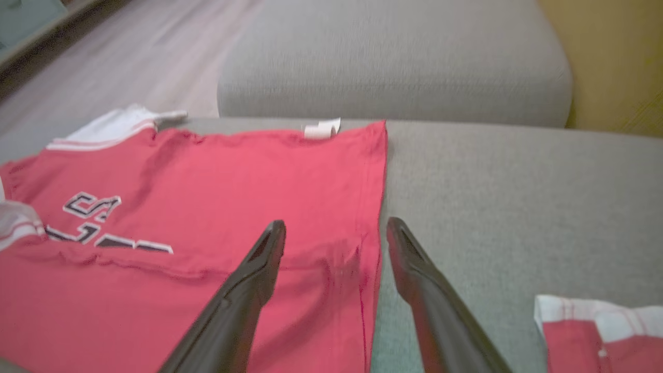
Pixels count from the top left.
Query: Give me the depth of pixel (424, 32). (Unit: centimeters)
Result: 36.2 cm
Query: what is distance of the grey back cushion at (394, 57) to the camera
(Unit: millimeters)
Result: 353 mm
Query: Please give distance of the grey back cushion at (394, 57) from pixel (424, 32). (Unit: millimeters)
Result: 64 mm
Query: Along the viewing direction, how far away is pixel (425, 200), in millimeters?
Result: 191 mm
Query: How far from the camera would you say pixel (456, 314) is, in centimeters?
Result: 6.4 cm
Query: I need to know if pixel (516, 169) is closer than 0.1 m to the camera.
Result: no
